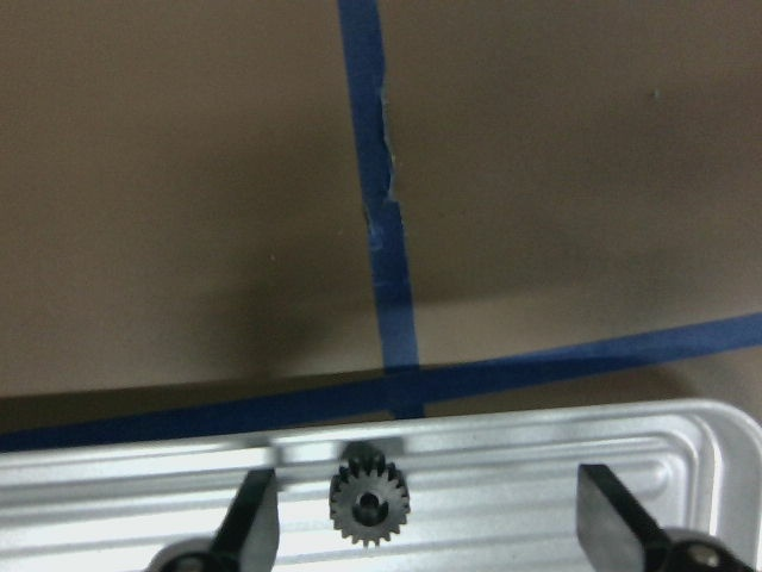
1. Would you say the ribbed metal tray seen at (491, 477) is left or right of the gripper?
Right
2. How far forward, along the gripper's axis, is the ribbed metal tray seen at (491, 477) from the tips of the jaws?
Approx. 0.8 centimetres
